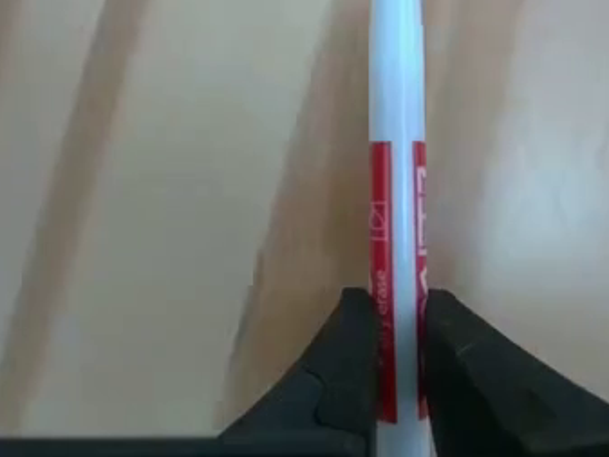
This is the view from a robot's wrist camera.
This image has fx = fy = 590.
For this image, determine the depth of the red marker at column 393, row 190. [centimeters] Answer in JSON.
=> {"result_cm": 9.6}
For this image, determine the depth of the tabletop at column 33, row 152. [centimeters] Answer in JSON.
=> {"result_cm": 11.6}
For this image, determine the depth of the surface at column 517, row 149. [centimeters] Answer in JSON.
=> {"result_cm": 11.2}
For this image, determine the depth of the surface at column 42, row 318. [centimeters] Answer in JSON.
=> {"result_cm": 11.6}
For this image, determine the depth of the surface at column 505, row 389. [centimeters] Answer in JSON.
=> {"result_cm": 6.7}
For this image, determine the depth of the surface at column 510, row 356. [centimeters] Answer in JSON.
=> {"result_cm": 7.6}
